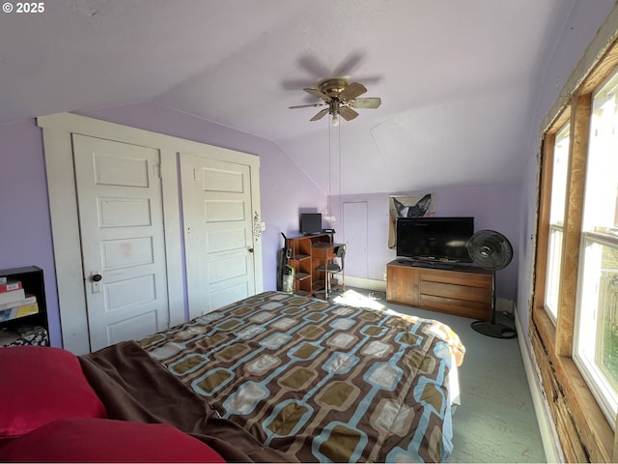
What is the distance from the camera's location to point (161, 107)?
2512mm

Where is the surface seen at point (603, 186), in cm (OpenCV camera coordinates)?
(130, -20, 115)

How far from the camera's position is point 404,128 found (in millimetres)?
3014

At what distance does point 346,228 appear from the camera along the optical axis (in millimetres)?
4875

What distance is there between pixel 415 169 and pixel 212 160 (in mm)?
2694

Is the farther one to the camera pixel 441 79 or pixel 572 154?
pixel 441 79

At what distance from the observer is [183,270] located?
275cm

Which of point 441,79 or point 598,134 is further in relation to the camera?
point 441,79

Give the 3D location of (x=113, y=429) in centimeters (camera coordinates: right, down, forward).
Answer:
(-48, 48, 64)

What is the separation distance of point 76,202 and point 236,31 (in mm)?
1749

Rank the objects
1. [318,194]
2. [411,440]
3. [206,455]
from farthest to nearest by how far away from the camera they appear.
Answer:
[318,194] → [411,440] → [206,455]

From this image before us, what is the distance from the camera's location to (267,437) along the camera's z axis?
950 millimetres

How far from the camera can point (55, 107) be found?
1758 mm

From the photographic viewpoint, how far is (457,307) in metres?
3.46

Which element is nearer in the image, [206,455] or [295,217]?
[206,455]

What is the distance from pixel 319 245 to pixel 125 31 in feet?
11.6

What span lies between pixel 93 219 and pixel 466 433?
310 cm

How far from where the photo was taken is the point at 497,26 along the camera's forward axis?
1.52m

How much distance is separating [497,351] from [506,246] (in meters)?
1.09

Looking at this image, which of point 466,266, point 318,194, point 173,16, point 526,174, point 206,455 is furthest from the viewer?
point 318,194

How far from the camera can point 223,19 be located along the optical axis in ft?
4.27

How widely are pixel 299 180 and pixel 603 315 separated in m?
3.61

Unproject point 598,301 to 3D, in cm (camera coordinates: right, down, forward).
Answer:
(132, 32, 120)
